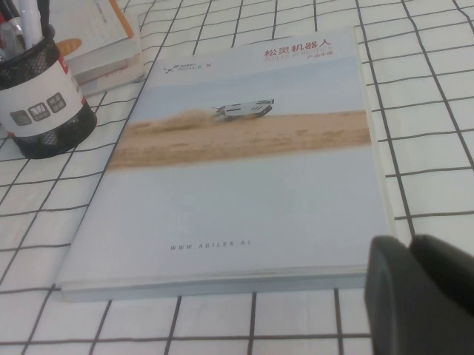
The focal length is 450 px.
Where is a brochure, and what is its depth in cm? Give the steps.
Pixel: (244, 171)
Endpoints: (108, 169), (375, 156)
Apparent size = √((375 − 108)² + (169 − 156)²) = 267 px
Real size ≈ 22.0 cm
Depth = focal length × real size ÷ apparent size = 450 × 22.0 ÷ 267 = 37.1 cm
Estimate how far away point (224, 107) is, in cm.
41.3
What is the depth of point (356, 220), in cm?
27.7
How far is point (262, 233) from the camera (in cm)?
29.1
